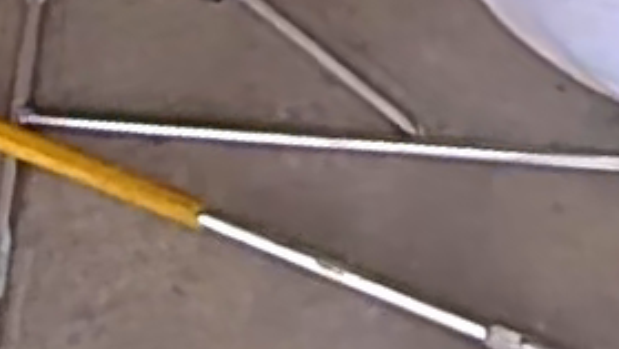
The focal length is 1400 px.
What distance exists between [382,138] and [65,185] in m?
0.126

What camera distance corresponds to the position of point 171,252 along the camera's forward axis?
543 millimetres

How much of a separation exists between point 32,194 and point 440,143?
0.161 m

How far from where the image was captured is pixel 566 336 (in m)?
0.535

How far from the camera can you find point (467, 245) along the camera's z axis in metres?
0.545

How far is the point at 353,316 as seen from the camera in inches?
21.21

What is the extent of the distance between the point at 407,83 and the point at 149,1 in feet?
0.365

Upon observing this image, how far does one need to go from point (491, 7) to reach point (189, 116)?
131 millimetres

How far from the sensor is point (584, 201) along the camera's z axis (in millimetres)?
552

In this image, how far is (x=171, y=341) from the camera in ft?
1.754

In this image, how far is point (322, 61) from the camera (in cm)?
56.3

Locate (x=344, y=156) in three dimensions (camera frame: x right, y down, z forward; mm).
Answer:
(14, -7, 555)

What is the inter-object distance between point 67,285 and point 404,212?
133mm

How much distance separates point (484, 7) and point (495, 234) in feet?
0.318

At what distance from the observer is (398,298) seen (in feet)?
1.743

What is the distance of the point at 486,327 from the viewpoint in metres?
0.529

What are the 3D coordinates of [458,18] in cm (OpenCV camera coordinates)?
(6.1, -6.4, 57.8)

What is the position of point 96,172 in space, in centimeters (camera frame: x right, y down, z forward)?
(-8.1, -0.1, 53.2)
